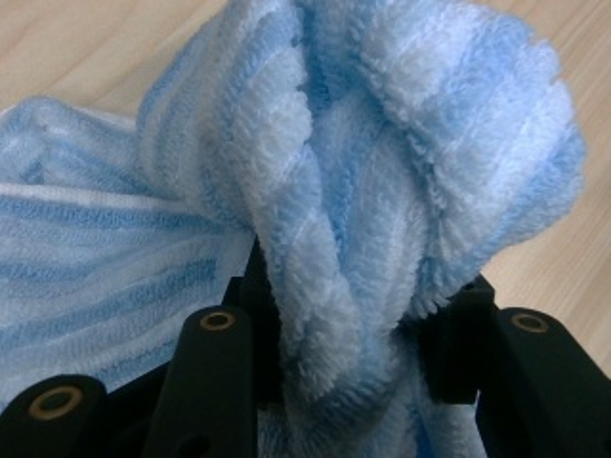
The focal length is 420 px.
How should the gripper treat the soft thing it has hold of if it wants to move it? Keep a firm grip on the bunched part and lift slowly so the loose end can trail without snagging.
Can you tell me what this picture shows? A black gripper is holding a bunched-up, blue and white striped towel over a pale, wood-grained surface.
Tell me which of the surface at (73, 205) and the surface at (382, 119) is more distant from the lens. The surface at (73, 205).
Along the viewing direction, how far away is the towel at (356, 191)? 7.5 cm.
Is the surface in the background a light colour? Yes, it's light.
